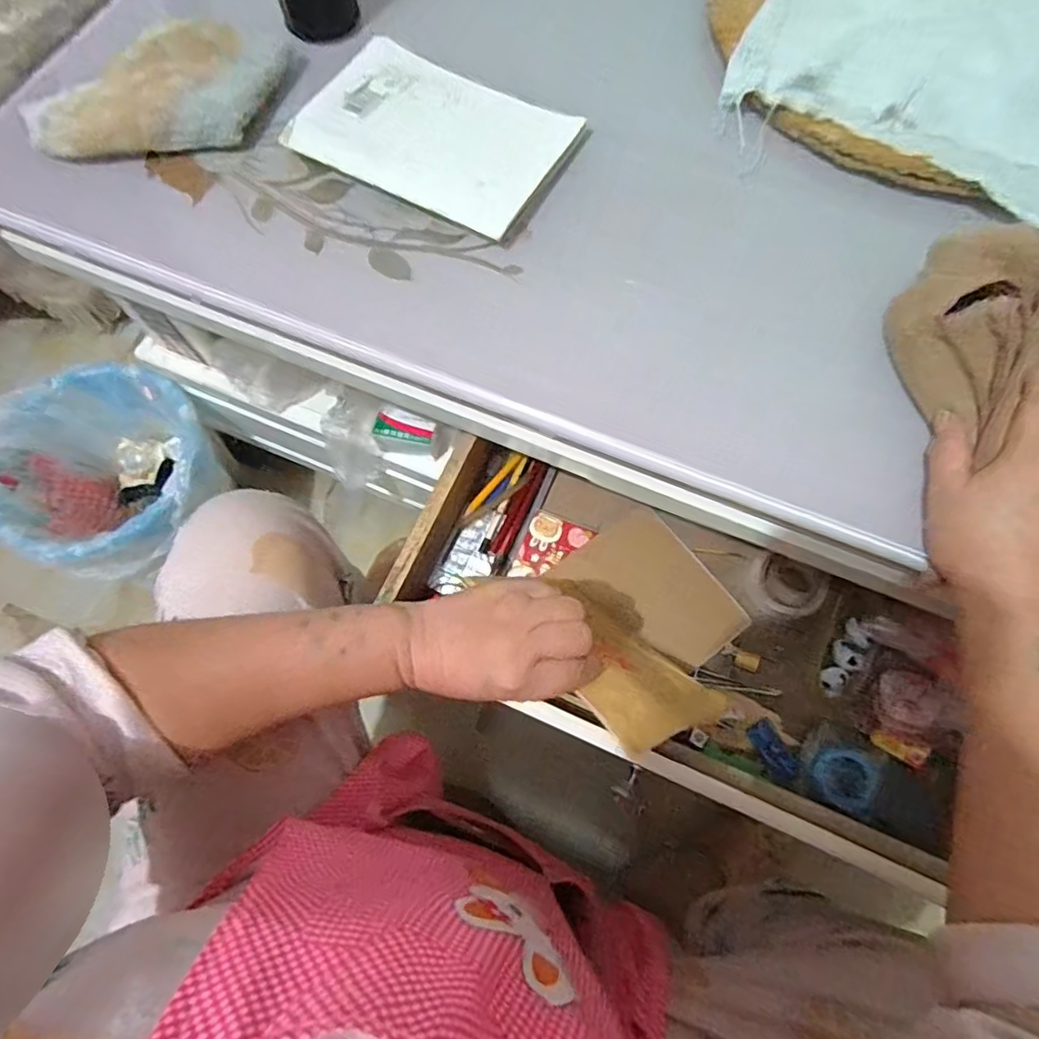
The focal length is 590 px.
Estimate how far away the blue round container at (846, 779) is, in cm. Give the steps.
Edges: (812, 765), (878, 792)
Actual span ~ 5.8 cm
Span in the image = sqrt((878 - 812)**2 + (792 - 765)**2) = 71 px
Depth = focal length * actual span / span in the image = 590 * 5.8 / 71 = 48.2 cm
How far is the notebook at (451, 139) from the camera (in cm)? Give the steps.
Edges: (323, 87), (544, 185)
Actual span ~ 18.7 cm
Span in the image = sqrt((544 - 323)**2 + (185 - 87)**2) = 242 px
Depth = focal length * actual span / span in the image = 590 * 18.7 / 242 = 45.6 cm
